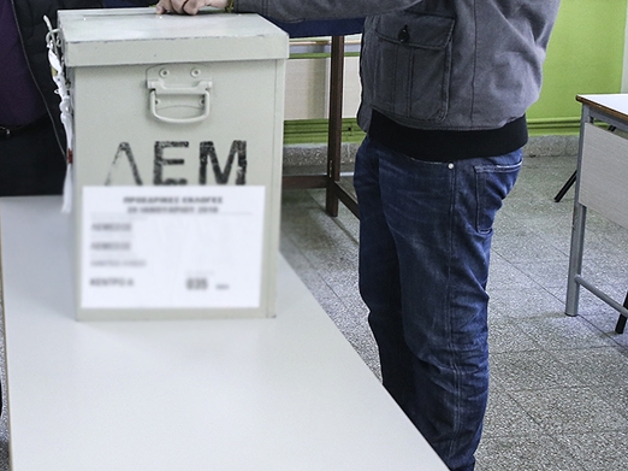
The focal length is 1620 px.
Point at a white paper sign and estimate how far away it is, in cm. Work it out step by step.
Location: (171, 246)
Opposite edges: (80, 251), (262, 243)
Span in the image = √((262 - 80)² + (251 - 243)²) = 182 px
Actual span ≈ 30.4 cm
Distance from the camera = focal length × actual span / span in the image = 1620 × 30.4 / 182 = 270.6 cm
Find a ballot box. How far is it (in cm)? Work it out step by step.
Location: (172, 160)
Opposite edges: (163, 16), (184, 317)
Span in the image = √((184 - 163)² + (317 - 16)²) = 302 px
Actual span ≈ 50.0 cm
Distance from the camera = focal length × actual span / span in the image = 1620 × 50.0 / 302 = 268.2 cm
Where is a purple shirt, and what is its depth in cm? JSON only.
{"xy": [3, 48], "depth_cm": 380.1}
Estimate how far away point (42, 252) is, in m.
3.152
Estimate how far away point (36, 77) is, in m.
3.783
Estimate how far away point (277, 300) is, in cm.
284.3
